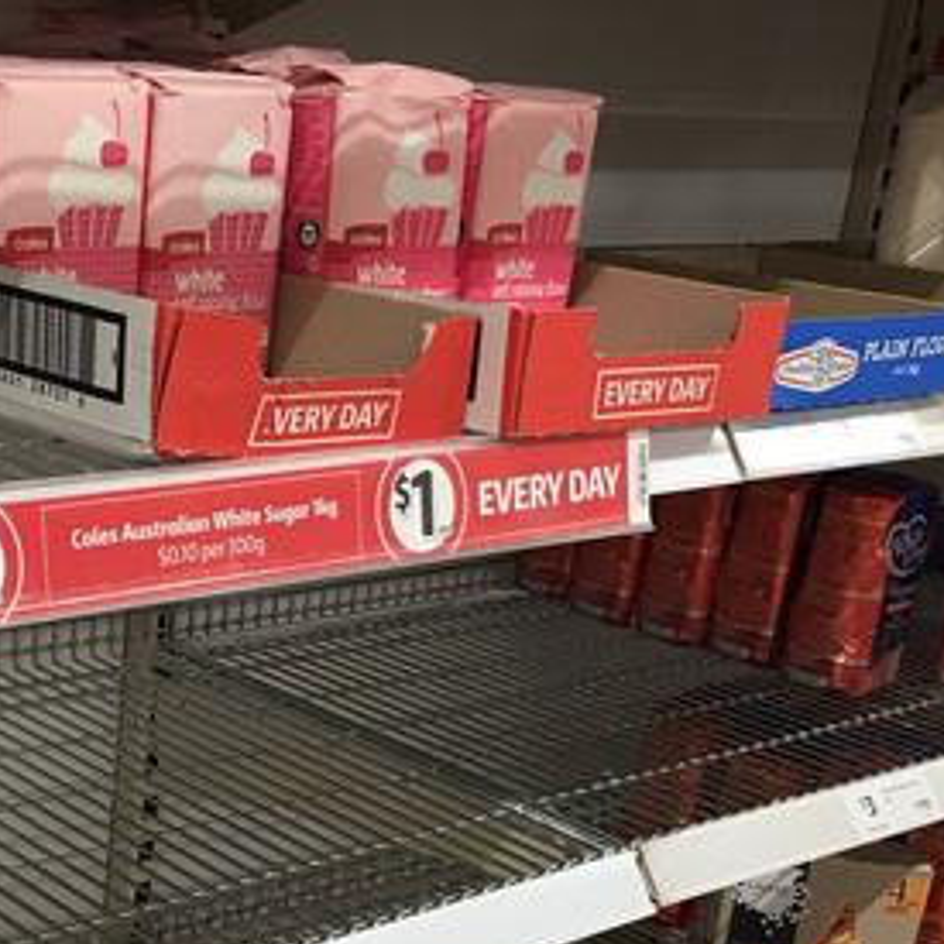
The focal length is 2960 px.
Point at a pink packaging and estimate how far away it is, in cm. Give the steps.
Position in the image: (214, 190)
Endpoints: (211, 307), (217, 73)
Span in pixels = sqrt((217 - 211)^2 + (307 - 73)^2) = 234 px
Actual span: about 13.5 cm
Depth = focal length * actual span / span in pixels = 2960 * 13.5 / 234 = 170.8 cm
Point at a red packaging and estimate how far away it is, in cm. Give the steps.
Position in the image: (859, 581)
Endpoints: (832, 688), (890, 475)
Span in pixels = sqrt((890 - 832)^2 + (688 - 475)^2) = 221 px
Actual span: about 16.3 cm
Depth = focal length * actual span / span in pixels = 2960 * 16.3 / 221 = 218.3 cm
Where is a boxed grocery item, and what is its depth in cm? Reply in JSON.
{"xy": [97, 344], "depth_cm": 158.8}
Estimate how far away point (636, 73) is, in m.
2.432
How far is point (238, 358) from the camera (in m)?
1.579
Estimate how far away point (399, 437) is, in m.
1.663
